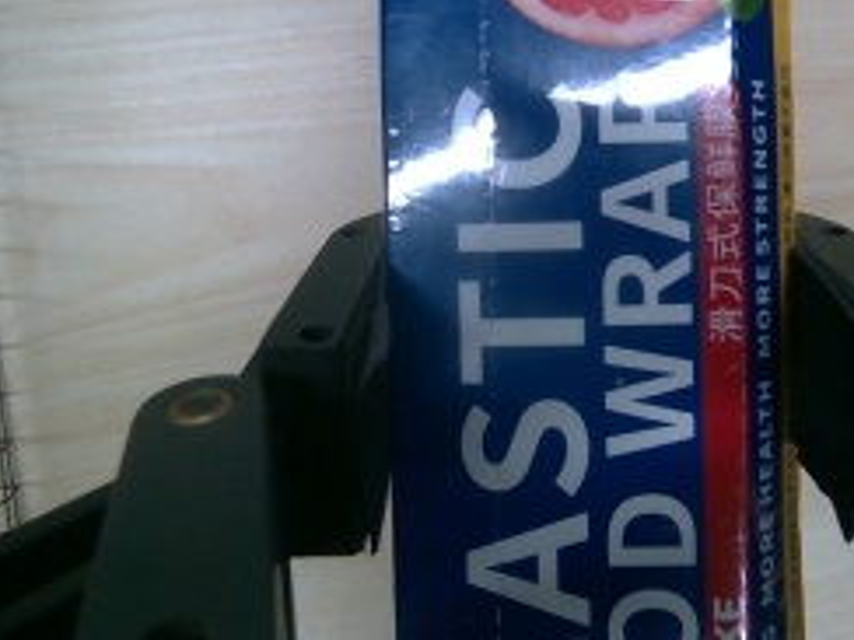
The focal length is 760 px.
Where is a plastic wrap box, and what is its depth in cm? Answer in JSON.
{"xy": [586, 236], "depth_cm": 8.4}
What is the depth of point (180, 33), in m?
0.205
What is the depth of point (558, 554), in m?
0.082
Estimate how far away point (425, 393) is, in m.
0.084
